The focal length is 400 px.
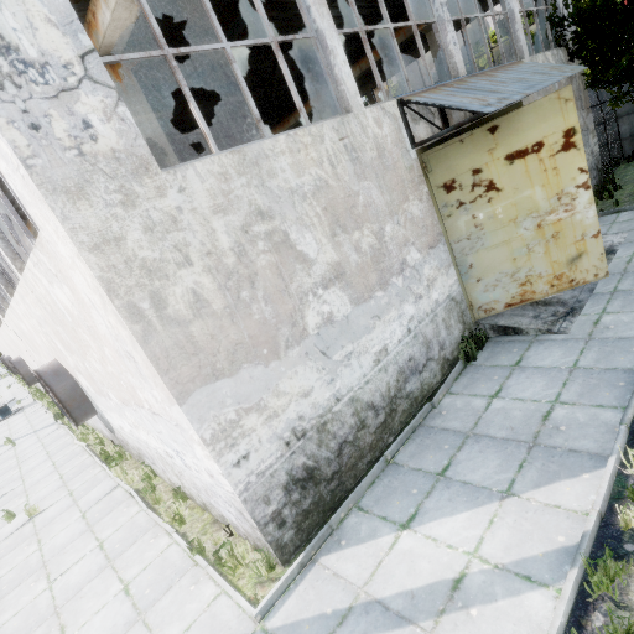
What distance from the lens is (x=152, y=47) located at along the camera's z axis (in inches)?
477

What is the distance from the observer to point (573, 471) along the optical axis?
16.1 ft

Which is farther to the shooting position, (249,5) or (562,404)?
(249,5)

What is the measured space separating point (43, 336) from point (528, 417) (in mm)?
11443

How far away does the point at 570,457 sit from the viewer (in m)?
5.13

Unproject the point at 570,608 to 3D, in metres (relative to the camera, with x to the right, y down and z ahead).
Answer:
(2.40, 2.77, 3.53)

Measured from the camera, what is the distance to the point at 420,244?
8.04 m

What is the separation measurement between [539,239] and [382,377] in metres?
4.59

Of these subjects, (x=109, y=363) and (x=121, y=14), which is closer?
(x=109, y=363)

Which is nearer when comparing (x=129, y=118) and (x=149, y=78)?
(x=129, y=118)

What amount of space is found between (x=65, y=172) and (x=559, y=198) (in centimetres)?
840

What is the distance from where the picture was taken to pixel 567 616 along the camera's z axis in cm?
349

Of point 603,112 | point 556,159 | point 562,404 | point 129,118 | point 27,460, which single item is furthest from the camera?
point 603,112

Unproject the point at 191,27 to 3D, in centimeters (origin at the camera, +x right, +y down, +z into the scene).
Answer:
(-362, -832, 1209)

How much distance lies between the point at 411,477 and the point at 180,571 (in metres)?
4.12

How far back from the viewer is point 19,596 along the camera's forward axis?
7.69 m

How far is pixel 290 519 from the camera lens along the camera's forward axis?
18.5ft

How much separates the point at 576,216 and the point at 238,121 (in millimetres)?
20608

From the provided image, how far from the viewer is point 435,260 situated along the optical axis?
8.33 metres

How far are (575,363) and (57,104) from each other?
8252mm

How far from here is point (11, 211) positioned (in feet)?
20.5

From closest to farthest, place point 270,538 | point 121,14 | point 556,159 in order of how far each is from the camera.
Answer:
point 270,538 < point 121,14 < point 556,159

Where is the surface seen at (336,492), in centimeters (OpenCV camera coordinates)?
(31, 283, 620)
